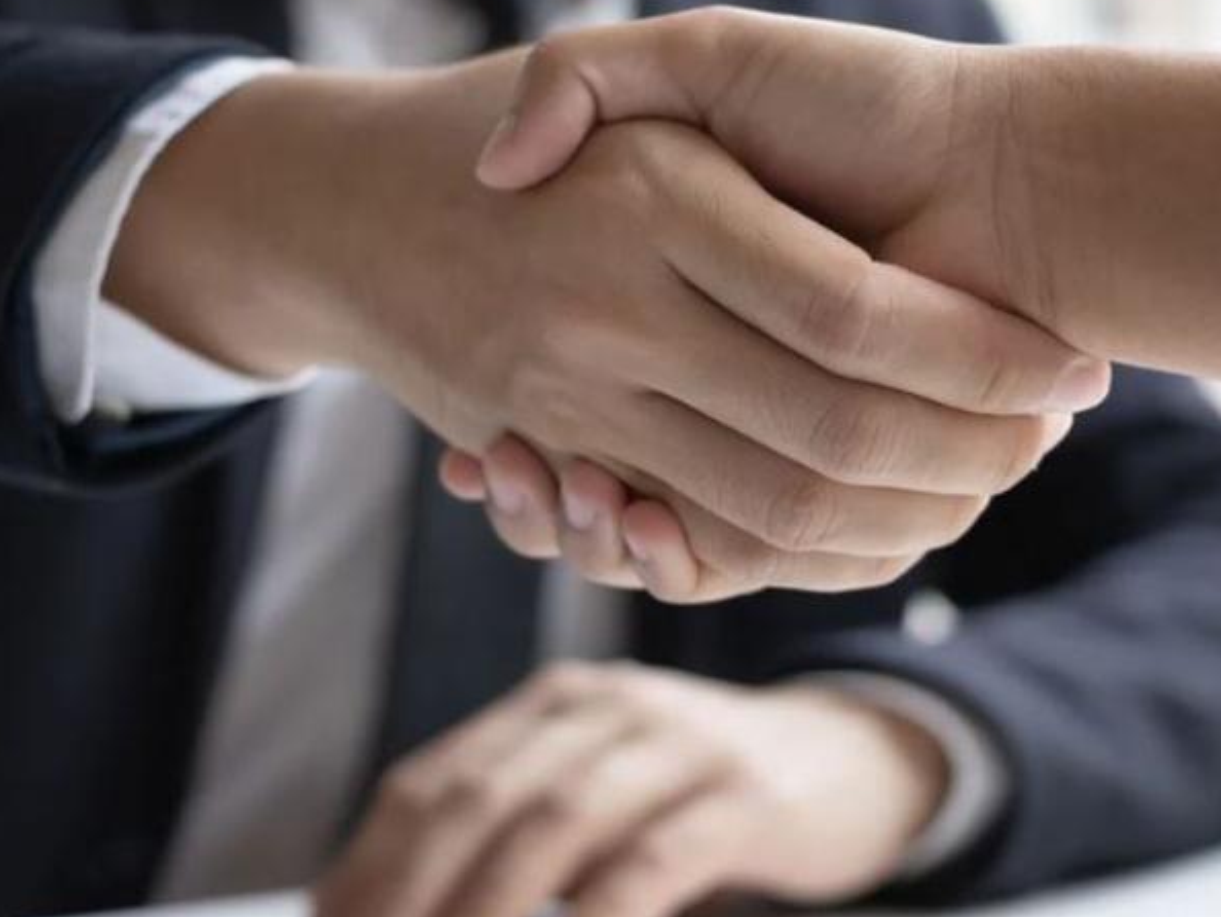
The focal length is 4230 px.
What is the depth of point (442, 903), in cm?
96.3
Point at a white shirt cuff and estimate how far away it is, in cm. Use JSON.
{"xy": [77, 276], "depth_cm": 93.5}
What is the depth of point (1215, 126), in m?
0.843
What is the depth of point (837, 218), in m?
0.919
